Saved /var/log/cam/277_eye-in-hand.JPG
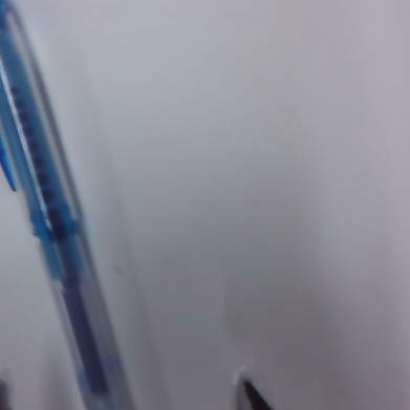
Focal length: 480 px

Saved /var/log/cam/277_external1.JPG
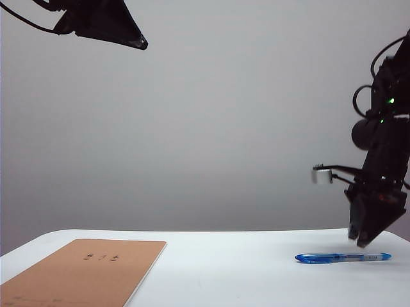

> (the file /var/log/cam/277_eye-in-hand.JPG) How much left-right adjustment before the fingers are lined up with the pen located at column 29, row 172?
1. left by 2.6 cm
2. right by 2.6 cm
1
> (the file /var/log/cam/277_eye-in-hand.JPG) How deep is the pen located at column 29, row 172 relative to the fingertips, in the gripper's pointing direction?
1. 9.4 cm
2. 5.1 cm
2
